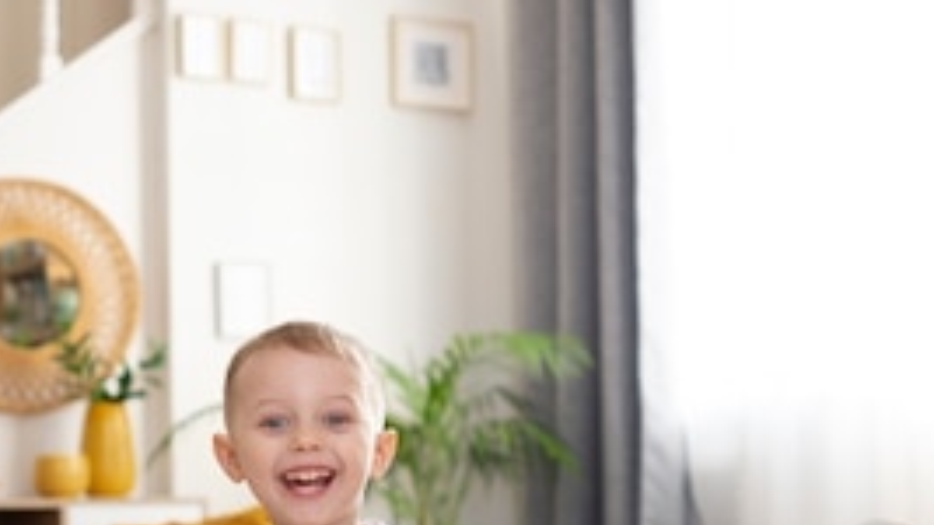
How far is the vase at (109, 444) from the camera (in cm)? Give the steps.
Edge pixels: (106, 400), (110, 500)
Real size ~ 25.7 cm
Size in pixels = sqrt((110 - 106)**2 + (500 - 400)**2) = 100 px
Focal length ~ 2080 px
Depth = focal length * real size / size in pixels = 2080 * 25.7 / 100 = 534.6 cm
